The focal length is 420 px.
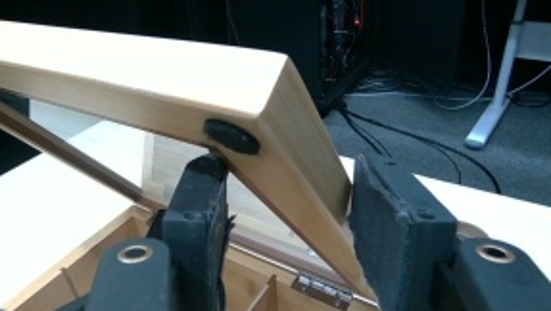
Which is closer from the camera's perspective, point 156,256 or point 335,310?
point 156,256

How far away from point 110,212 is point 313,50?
1510 millimetres

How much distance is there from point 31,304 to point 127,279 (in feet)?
0.884

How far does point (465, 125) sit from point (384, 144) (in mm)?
400

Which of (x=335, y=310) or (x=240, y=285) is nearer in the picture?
(x=335, y=310)

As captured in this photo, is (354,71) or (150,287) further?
(354,71)

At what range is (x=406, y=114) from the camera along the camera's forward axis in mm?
2028

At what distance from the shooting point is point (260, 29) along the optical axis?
169.2 cm

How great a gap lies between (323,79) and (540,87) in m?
1.095

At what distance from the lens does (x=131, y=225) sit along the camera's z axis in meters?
0.335

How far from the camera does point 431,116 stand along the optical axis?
2.001m

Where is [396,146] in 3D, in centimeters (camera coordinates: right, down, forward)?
(50.8, -3.6, 178.8)

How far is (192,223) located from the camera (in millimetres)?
70

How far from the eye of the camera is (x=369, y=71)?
2.353m

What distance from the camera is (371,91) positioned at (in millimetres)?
2273

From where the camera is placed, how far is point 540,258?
1.261 feet

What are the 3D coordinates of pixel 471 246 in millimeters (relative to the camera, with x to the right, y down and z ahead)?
(32, 15, 71)
